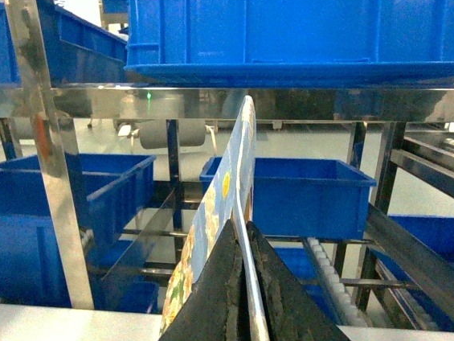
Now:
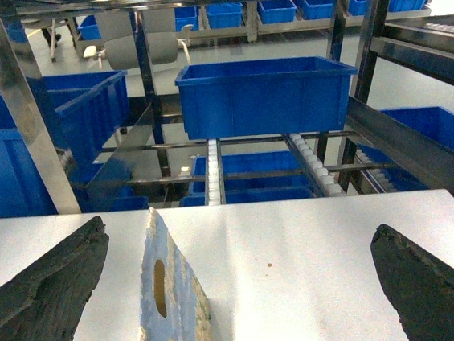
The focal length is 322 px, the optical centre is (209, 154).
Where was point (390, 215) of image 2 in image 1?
out of view
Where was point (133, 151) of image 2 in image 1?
[152, 236]
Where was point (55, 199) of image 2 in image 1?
[72, 293]
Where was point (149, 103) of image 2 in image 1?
[172, 188]
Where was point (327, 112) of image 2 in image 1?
[346, 220]
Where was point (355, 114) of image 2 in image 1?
[375, 223]
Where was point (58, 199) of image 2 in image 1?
[75, 292]
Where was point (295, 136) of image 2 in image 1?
[312, 241]
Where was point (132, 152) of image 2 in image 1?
[151, 236]
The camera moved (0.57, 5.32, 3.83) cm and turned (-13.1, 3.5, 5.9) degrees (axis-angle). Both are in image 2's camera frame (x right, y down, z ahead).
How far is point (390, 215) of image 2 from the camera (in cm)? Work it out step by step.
Match in image 1: out of view, so can't triangulate
Depth ≈ 44.3 cm
